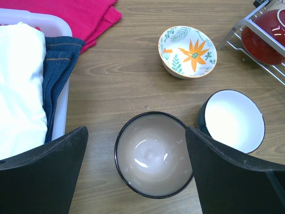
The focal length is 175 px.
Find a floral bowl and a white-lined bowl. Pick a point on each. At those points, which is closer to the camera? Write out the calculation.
Floral bowl: at (189, 51), depth ≈ 38.2 cm
White-lined bowl: at (233, 120), depth ≈ 33.2 cm
Depths: 33.2 < 38.2
Answer: white-lined bowl
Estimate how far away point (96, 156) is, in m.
0.30
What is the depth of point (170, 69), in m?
0.32
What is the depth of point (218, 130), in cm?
32.8
